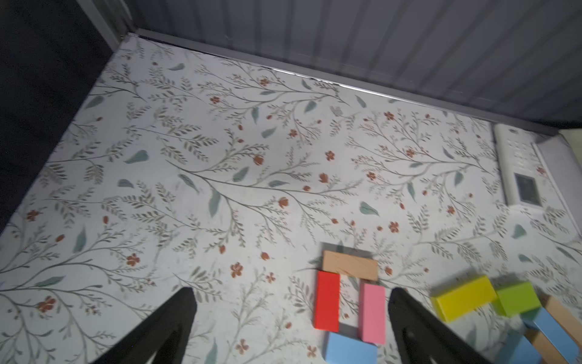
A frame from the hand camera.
Operator: If a tool sweeps the tan block at <340, 263> rightward in the camera image, does the tan block at <340, 263> get closer to the yellow block at <476, 293>?
Robot: yes
Operator: If columns are counted from the image's right edge, is the tan block at <340, 263>'s column number minus the yellow block at <476, 293>'s positive or negative?
Robot: positive
Operator: For a person facing the camera, which one is on their right, the light blue block at <518, 352> or the red block at <326, 317>?
Robot: the red block
Operator: Coming at the red block at <326, 317> from the same side as the light blue block at <518, 352>: is that the left or right in the camera image?
Robot: right
